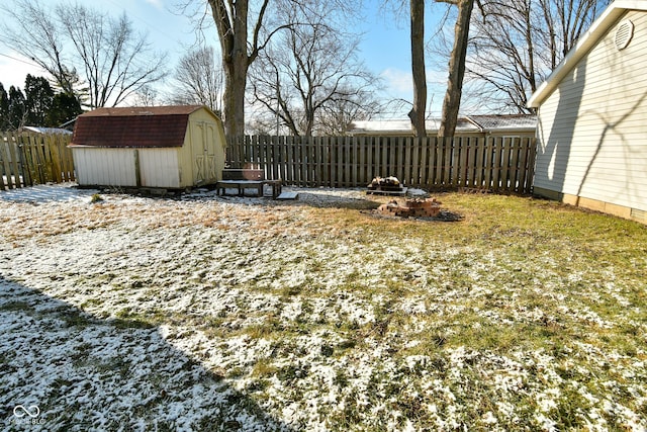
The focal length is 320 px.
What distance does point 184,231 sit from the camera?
211 inches

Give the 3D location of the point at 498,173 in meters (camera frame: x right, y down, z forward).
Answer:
(5.53, -1.34, 10.06)

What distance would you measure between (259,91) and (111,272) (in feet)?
98.8

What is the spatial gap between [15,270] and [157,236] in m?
1.70

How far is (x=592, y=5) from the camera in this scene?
20.9 metres

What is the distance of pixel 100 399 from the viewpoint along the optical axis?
6.00 feet

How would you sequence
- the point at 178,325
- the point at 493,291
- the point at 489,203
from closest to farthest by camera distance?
the point at 178,325
the point at 493,291
the point at 489,203

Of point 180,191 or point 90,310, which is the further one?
point 180,191

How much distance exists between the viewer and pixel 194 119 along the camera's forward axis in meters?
9.47

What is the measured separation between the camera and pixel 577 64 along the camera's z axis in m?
7.97

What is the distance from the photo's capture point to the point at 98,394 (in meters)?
1.86

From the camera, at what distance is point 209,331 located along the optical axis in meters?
2.48

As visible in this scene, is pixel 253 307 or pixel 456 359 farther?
pixel 253 307

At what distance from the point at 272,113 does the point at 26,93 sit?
2704cm

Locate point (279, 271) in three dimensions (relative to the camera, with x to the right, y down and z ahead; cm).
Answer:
(-51, 64, 368)

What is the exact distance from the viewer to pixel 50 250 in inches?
172

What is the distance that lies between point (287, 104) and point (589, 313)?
33.2 m

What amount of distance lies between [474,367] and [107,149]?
34.7ft

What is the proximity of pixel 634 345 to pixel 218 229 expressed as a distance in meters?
5.23

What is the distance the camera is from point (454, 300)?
2961 mm

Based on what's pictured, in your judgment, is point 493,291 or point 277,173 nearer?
point 493,291

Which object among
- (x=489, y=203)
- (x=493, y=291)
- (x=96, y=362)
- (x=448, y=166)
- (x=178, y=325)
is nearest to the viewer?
(x=96, y=362)

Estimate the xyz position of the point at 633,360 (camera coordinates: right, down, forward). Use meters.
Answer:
(2.04, 0.95, 2.10)
